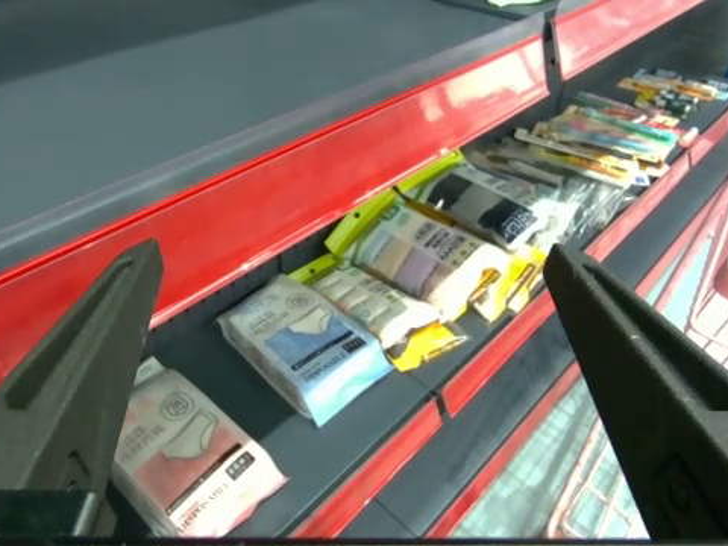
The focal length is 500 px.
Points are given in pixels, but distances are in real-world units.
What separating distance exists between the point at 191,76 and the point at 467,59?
0.498 ft

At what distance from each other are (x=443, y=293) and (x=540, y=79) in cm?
37.2

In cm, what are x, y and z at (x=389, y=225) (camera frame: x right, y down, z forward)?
(3.5, -7.1, 76.7)

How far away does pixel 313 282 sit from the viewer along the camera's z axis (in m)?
0.719

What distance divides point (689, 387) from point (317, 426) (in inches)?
20.56

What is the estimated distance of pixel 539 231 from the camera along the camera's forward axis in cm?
76.3

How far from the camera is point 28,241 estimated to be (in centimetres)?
15.2

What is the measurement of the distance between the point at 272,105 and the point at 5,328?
14.1 centimetres

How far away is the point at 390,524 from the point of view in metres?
0.877

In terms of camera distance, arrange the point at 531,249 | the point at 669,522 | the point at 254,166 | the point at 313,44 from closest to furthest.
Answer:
the point at 669,522, the point at 254,166, the point at 313,44, the point at 531,249

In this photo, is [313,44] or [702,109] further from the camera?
[702,109]

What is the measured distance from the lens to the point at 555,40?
0.348m

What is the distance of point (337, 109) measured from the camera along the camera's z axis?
0.231 m

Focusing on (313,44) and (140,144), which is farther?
(313,44)

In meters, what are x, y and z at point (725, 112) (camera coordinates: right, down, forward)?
(0.830, -0.369, 1.250)

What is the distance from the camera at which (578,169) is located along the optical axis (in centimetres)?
98.5

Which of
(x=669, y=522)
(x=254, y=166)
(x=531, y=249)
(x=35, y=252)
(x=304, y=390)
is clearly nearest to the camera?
(x=669, y=522)

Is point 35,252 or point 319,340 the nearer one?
point 35,252

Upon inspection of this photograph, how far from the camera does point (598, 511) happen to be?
1060mm

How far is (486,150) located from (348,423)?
60.1 centimetres

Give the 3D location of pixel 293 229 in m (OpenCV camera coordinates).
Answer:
(-0.032, -0.019, 0.223)

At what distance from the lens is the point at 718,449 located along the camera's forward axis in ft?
0.262

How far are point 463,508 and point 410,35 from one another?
865mm
